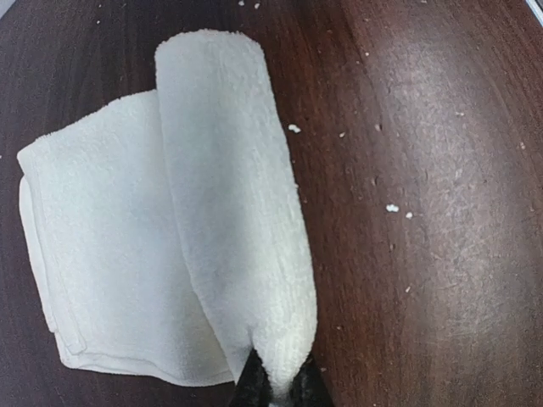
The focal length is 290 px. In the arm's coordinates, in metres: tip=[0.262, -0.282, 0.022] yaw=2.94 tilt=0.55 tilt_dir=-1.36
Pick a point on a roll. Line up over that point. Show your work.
Roll: pixel (233, 213)
Going straight down, the gripper lands at: (281, 359)
Offset right in the image ≈ -0.009 m
Offset up in the image ≈ 0.051 m
Image right, in the arm's axes = (cos(yaw), sin(yaw)) = (cos(2.94), sin(2.94)) = (-0.980, 0.200)
Image up, in the arm's axes = (-sin(yaw), cos(yaw)) = (-0.200, -0.980)
Move = offset right · image right + offset up · image up = -0.009 · (-0.980, 0.200) + 0.051 · (-0.200, -0.980) = (-0.001, -0.052) m
New position = tip + move = (0.262, -0.282) + (-0.001, -0.052) = (0.261, -0.334) m
Length of the move = √((-0.001)² + (-0.052)²) = 0.052 m
Lined up before the move (within 0.02 m)? 0.052 ≥ 0.02, so no
